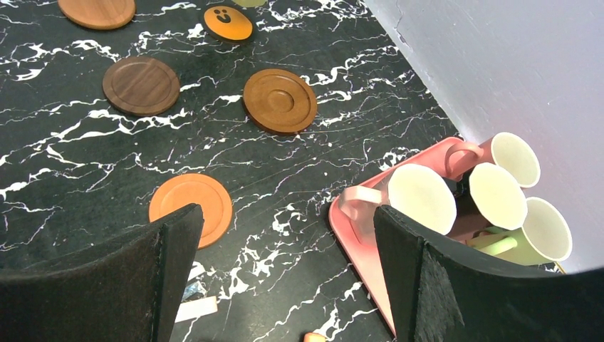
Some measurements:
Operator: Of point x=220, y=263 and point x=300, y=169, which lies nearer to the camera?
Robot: point x=220, y=263
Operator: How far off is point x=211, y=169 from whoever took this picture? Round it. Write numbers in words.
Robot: thirty-eight centimetres
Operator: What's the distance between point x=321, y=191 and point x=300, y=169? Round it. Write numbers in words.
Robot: four centimetres
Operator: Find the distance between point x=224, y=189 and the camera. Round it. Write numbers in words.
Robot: thirty-seven centimetres
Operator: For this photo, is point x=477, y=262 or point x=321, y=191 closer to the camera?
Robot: point x=477, y=262
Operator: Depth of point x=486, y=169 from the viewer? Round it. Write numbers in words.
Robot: thirty-seven centimetres
